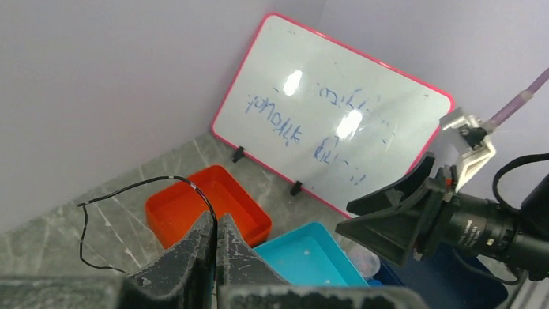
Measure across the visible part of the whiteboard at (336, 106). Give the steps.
Physical size ≈ 28.5 cm
Edges: (299, 181), (363, 53)
Size in pixels = sqrt((363 - 299)^2 + (181 - 53)^2) = 143 px
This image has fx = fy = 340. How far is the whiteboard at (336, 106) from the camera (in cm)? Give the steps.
Distance = focal length * physical size / size in pixels = 340 * 28.5 / 143 = 67.8 cm
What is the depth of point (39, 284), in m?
0.034
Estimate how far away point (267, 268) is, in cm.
8.7
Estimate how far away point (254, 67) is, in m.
0.752
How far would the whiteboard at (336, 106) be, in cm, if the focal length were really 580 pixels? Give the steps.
Distance = focal length * physical size / size in pixels = 580 * 28.5 / 143 = 115.6 cm
